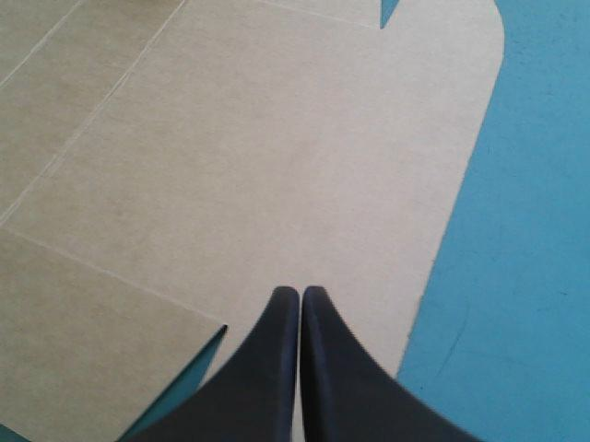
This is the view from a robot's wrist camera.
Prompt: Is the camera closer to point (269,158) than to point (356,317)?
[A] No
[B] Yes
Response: A

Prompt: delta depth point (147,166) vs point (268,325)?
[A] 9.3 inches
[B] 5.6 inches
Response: A

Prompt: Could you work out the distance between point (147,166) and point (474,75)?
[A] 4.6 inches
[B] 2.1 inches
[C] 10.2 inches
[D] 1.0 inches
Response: C

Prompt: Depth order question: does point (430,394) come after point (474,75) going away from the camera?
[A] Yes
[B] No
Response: B

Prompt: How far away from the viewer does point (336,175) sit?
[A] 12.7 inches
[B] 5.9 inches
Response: A

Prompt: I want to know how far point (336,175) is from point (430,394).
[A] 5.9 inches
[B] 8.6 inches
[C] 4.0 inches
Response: A

